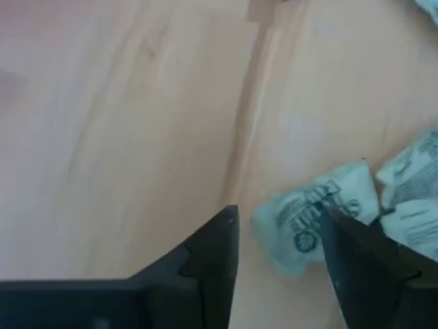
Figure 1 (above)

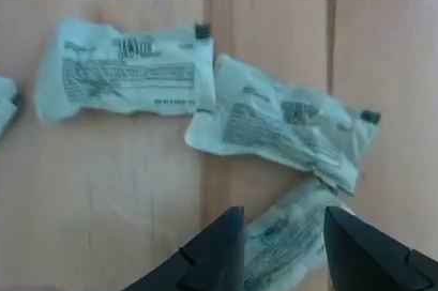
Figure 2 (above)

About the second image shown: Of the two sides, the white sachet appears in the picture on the left.
